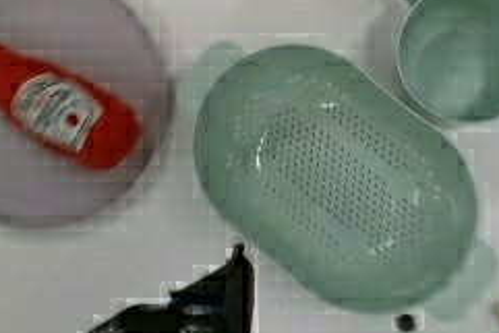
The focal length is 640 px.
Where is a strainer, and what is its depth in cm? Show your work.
Pixel: (336, 178)
Endpoints: (273, 256), (396, 100)
Size in the image = √((396 - 273)² + (256 - 100)²) = 199 px
Real size ≈ 17.0 cm
Depth = focal length × real size / size in the image = 640 × 17.0 / 199 = 54.7 cm
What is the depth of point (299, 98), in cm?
55.1
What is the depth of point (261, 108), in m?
0.55
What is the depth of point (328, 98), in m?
0.55
